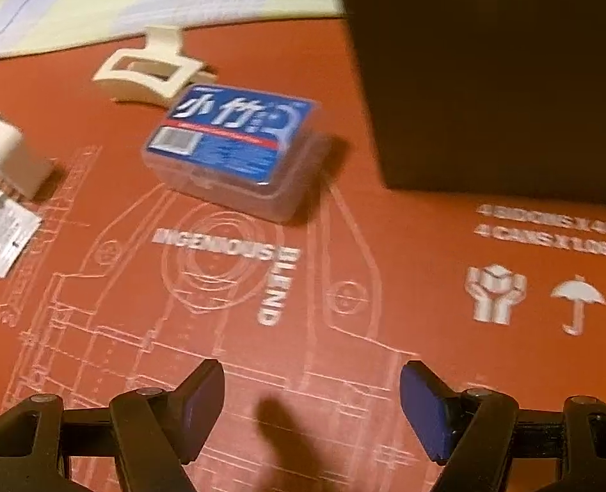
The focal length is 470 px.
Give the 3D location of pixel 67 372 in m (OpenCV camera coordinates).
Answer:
(-0.118, 0.063, 0.213)

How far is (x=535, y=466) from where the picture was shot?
0.435ft

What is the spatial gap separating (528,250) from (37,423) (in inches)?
7.30

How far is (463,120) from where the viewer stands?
16.4 cm

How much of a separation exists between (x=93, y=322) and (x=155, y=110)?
0.143 meters

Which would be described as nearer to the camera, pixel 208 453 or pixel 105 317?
pixel 208 453

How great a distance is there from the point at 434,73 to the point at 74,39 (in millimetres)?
362

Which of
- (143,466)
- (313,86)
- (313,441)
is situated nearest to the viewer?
(143,466)

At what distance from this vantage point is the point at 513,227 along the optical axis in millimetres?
193

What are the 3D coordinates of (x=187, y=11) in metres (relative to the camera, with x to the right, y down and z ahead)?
(-0.089, -0.181, 0.330)

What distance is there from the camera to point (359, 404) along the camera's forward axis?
17.5 cm

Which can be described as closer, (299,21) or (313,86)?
(313,86)

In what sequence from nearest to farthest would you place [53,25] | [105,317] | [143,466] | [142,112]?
[143,466] < [105,317] < [142,112] < [53,25]

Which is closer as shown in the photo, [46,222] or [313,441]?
[313,441]

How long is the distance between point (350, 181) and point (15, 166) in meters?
0.204

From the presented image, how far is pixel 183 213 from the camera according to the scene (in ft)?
0.793

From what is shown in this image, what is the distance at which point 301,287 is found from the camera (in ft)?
0.674

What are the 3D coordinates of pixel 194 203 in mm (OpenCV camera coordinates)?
(-56, -22, 243)

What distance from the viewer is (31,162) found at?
26.4cm

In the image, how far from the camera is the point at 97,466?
17.8 centimetres

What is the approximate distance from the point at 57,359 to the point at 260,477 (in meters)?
0.123

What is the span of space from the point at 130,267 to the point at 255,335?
0.080m

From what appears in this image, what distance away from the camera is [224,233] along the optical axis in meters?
0.228
